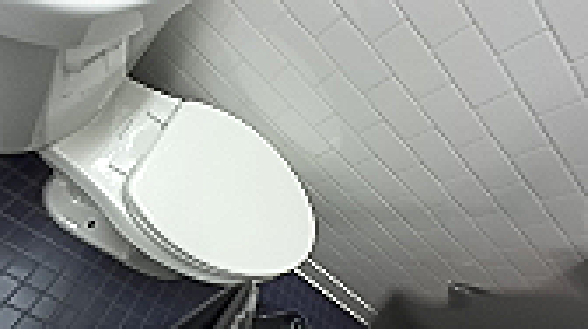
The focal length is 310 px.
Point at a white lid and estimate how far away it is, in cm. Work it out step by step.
Position in the image: (218, 197)
Endpoints: (156, 147), (305, 257)
Apparent size = sqrt((305 - 156)^2 + (257 - 147)^2) = 185 px
Real size: about 41.4 cm
Distance from the camera = focal length * real size / apparent size = 310 * 41.4 / 185 = 69.4 cm
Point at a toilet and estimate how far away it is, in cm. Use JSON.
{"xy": [173, 190], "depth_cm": 60.5}
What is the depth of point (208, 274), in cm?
62.7
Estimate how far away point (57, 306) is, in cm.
79.9
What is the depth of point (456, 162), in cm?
72.0
